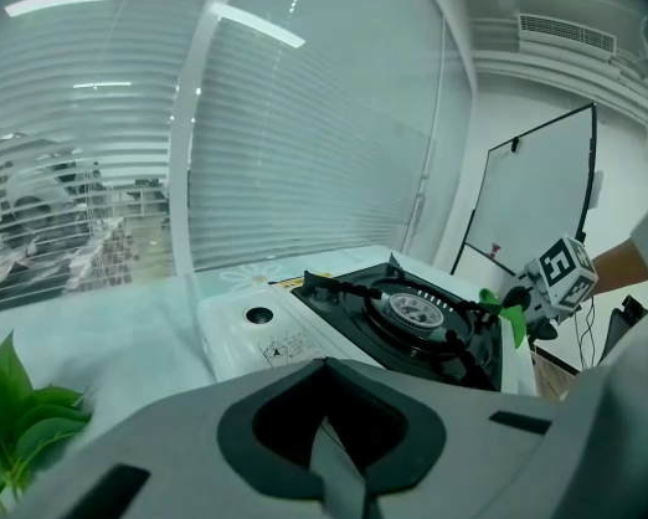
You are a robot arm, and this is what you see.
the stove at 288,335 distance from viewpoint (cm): 13.5
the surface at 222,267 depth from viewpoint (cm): 38.7
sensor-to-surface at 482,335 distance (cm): 18.0
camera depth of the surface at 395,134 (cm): 66.3
